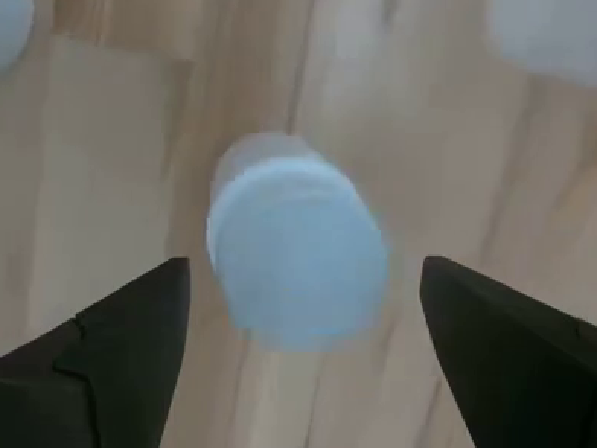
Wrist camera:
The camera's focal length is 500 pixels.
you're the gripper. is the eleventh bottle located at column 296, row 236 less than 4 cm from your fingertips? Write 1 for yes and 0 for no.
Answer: 1
